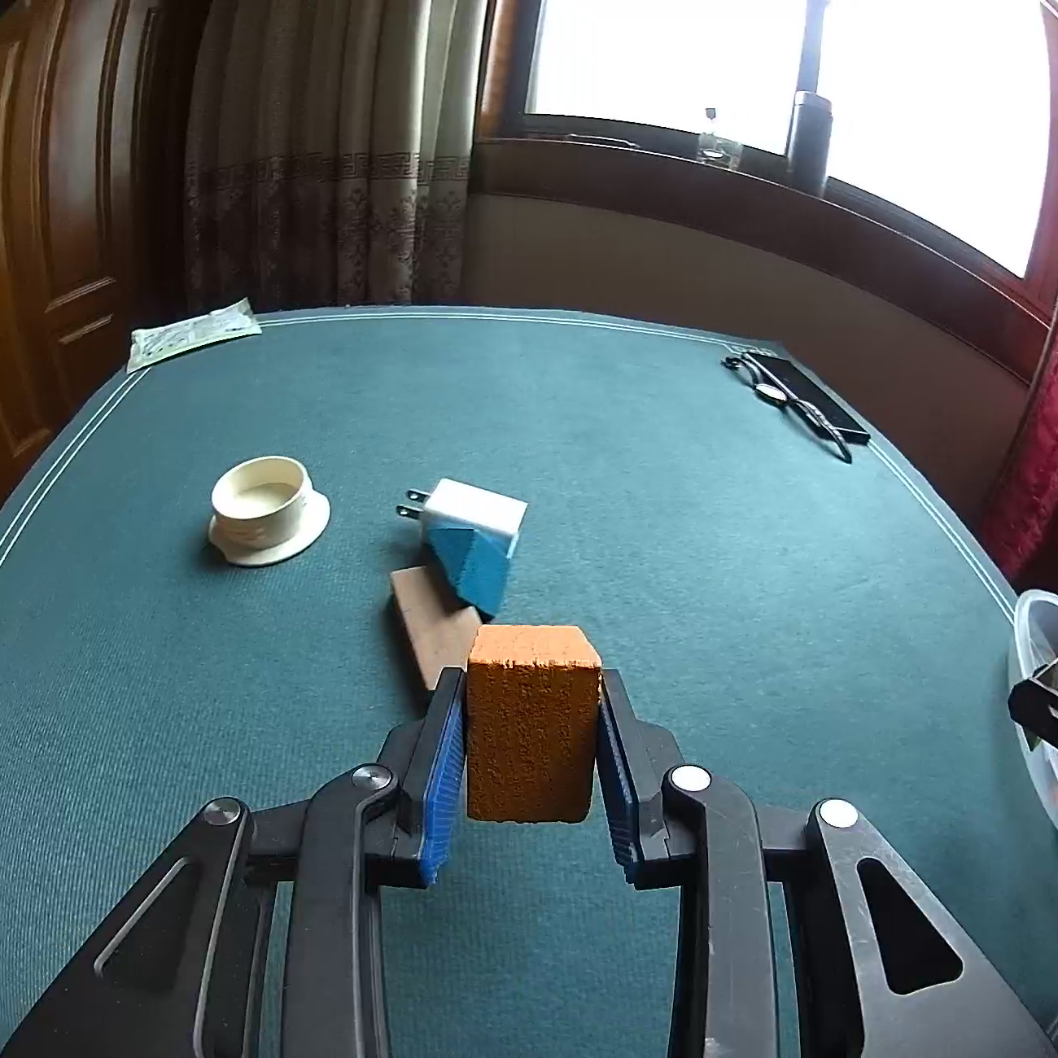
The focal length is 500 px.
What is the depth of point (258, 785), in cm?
14.1
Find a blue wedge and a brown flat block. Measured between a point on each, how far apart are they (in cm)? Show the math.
Blue wedge: pixel (474, 566), depth ≈ 19.4 cm
Brown flat block: pixel (429, 623), depth ≈ 18.6 cm
Offset across the image ≈ 2.7 cm
Depth offset = 19.4 - 18.6 = 0.8 cm
Straight-line distance = √(offset across the image² + depth offset²) = √(2.7² + 0.8²) = 2.8 cm
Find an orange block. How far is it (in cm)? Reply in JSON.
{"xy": [531, 725], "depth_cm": 10.3}
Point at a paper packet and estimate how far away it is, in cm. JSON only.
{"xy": [193, 343], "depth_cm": 38.1}
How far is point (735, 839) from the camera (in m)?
0.06
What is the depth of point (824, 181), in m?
0.52
